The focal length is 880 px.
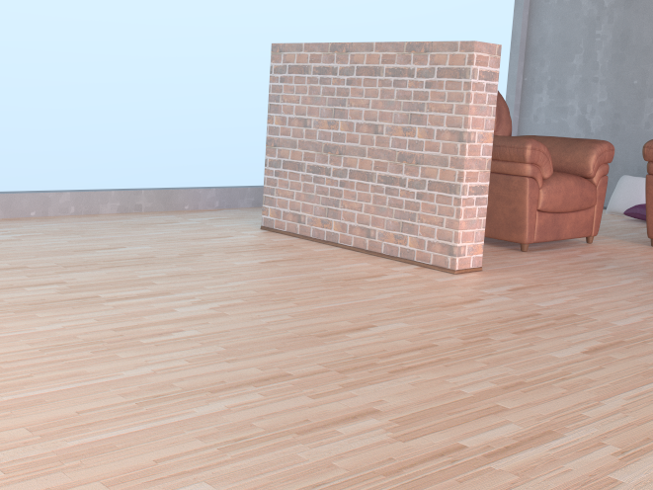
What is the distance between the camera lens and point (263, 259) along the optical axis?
4.11 m

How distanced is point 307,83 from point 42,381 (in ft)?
9.29

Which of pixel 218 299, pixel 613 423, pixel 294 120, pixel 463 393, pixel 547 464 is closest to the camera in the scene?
pixel 547 464

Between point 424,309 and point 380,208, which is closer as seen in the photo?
point 424,309

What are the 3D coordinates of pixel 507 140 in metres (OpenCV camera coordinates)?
(0.98, -0.57, 4.76)

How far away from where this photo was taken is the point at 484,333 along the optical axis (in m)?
3.01

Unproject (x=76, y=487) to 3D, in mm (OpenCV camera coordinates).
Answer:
(-470, 455, 1646)

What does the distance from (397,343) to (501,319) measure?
0.59 metres

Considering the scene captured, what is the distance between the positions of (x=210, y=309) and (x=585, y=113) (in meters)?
5.36

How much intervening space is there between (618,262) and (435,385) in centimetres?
265

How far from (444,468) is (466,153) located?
7.62ft

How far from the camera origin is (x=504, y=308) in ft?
11.2

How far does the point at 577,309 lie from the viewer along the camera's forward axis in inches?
137

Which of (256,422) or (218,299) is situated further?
(218,299)

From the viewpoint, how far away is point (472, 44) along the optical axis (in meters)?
3.90

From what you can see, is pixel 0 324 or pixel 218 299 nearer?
pixel 0 324

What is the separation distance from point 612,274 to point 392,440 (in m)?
2.67

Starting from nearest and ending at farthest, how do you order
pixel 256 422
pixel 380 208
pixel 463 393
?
pixel 256 422 → pixel 463 393 → pixel 380 208

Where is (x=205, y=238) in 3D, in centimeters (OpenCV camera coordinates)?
(-63, -3, 459)

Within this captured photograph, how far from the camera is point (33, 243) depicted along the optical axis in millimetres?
4116

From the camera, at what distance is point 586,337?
3051 millimetres

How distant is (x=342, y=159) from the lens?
4540 mm

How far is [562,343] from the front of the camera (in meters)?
2.95
